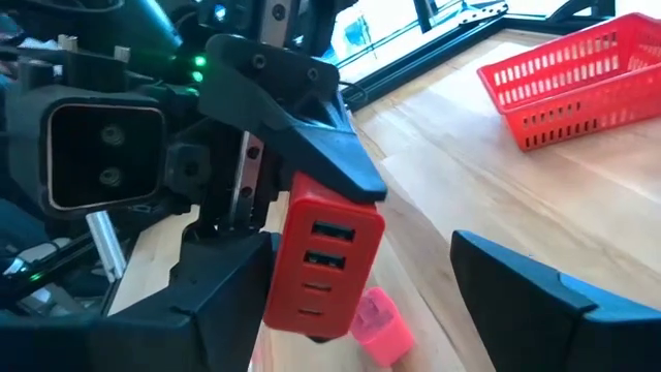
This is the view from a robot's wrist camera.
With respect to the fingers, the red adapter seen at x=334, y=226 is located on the left.
